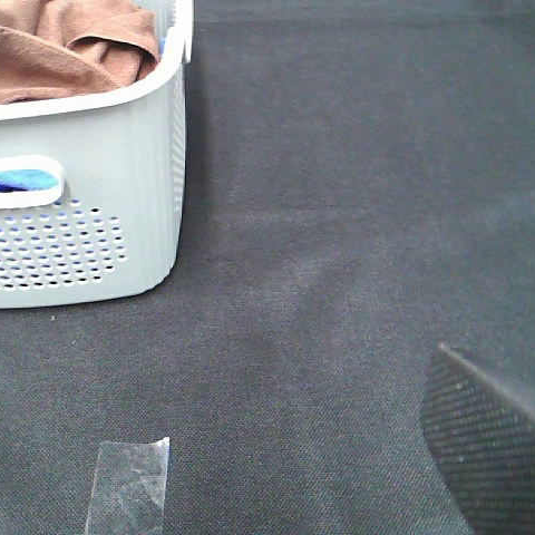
| L/R of the brown towel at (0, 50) w.r.t. gripper | Left |
| distance from fingertips to the white basket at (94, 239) | 0.25m |
| fingertips to the brown towel along approach axis | 0.36m |
| the brown towel above/below tool axis (wrist cam) | 0.06m up |
